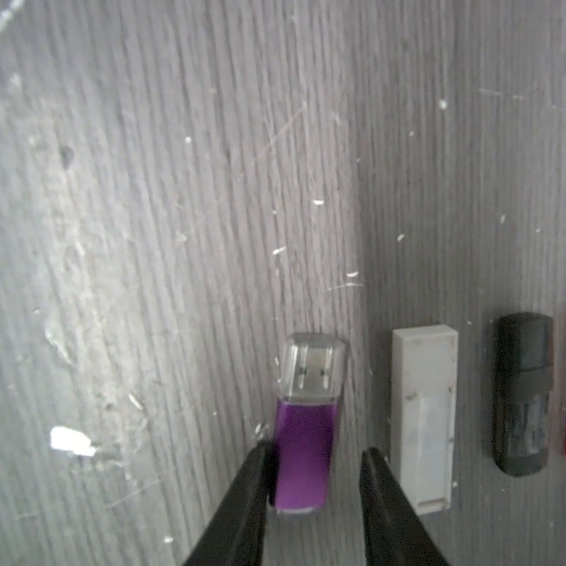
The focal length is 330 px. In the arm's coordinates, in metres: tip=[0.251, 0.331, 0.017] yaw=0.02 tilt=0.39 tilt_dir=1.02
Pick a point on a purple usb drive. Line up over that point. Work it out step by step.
Purple usb drive: at (306, 433)
Going straight down, the gripper lands at: (323, 463)
Gap right in the picture ≈ -0.005 m
Gap up in the picture ≈ 0.011 m
Picture right, in the arm's axes = (cos(yaw), sin(yaw)) = (cos(0.02), sin(0.02)) = (1.000, 0.020)
Picture up, in the arm's axes = (-sin(yaw), cos(yaw)) = (-0.020, 1.000)
Move = gap right × picture right + gap up × picture up = -0.005 × (1.000, 0.020) + 0.011 × (-0.020, 1.000) = (-0.005, 0.011) m
Goal = tip + move = (0.251, 0.331) + (-0.005, 0.011) = (0.246, 0.342) m
Length of the move = √((-0.005)² + 0.011²) = 0.012 m
Lined up before moving (within 0.02 m)? 0.012 < 0.02, so yes
